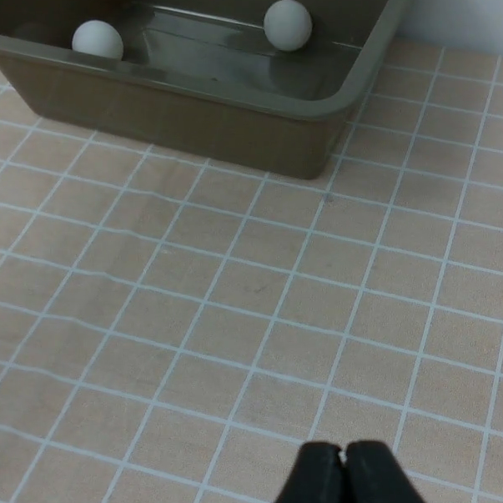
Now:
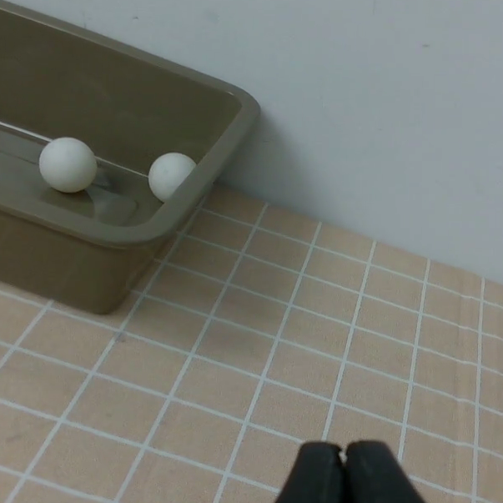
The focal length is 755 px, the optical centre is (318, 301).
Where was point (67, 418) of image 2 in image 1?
[297, 270]
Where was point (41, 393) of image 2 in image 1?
[273, 252]
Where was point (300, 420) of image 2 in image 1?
[494, 254]
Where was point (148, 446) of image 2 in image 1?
[365, 288]
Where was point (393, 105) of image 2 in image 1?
out of view
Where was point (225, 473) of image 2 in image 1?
[432, 305]
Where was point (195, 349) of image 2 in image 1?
[393, 201]
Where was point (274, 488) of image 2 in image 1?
[476, 314]
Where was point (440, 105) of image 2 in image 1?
out of view
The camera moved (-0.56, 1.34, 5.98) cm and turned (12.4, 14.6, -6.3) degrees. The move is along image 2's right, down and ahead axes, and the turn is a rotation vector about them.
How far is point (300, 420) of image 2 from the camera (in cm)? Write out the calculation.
Match in image 1: (494, 254)
Lens distortion: small
With the camera's turn undone = (494, 254) rotated by (-12.4, -14.6, 6.3) degrees = (294, 427)
Disparity in y = 427 - 420 = 7 px, too small to triangulate
Estimated depth ≈ 46.8 cm
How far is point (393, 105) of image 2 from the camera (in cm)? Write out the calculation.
Match in image 1: out of view, so can't triangulate
Estimated depth ≈ 57.0 cm
